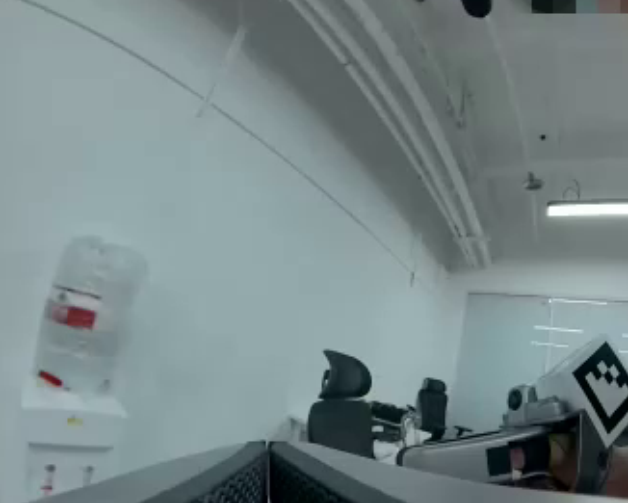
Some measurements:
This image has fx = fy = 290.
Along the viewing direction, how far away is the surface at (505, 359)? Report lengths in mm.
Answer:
About 3228 mm.
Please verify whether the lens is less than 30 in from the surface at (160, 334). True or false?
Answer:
False.
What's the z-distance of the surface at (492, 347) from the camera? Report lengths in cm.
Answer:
About 337.3 cm.
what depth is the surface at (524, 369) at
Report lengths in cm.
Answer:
About 305.6 cm.
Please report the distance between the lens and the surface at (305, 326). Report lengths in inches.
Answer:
About 66.9 in.
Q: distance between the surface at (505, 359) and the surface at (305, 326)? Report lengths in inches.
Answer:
About 119.0 in.
